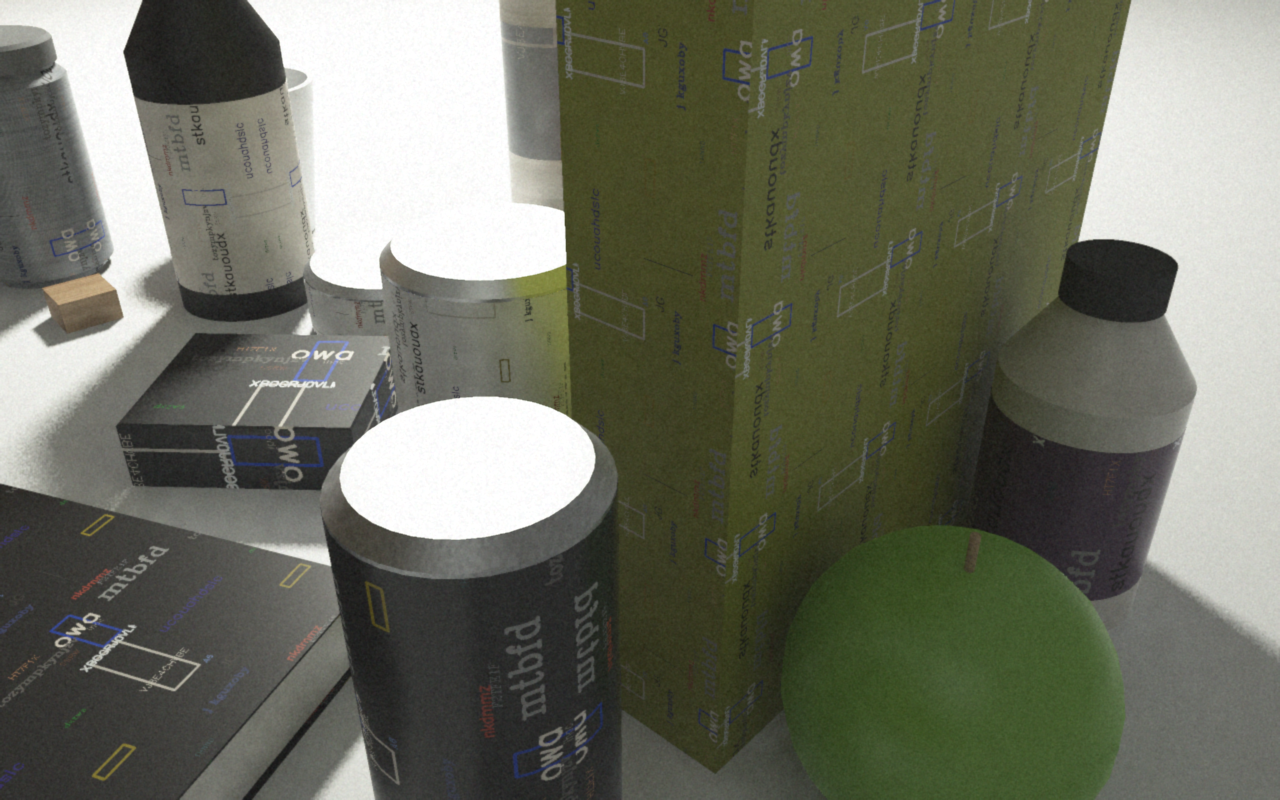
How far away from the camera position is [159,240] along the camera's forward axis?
0.63 m

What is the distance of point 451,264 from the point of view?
11.76 inches

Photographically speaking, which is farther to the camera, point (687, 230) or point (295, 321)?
point (295, 321)

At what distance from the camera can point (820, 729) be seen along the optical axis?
25.5 cm

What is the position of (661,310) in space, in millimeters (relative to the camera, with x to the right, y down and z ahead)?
(5, -20, 242)

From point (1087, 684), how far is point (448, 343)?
0.592 feet

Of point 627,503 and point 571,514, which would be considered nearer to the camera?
point 571,514

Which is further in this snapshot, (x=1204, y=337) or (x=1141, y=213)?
(x=1141, y=213)

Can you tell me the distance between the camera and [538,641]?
0.606ft

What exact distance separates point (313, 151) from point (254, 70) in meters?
0.14

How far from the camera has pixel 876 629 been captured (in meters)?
0.25

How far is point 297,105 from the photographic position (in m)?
0.60

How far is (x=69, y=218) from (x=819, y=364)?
0.46m

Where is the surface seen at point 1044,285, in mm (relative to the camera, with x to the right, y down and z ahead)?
(135, -38, 362)

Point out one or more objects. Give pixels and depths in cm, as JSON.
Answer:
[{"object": "bottle", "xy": [1088, 423], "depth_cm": 30.8}]

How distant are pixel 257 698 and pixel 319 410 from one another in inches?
5.71

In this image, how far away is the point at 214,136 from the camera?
49.5cm

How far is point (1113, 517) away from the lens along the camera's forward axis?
32.2cm
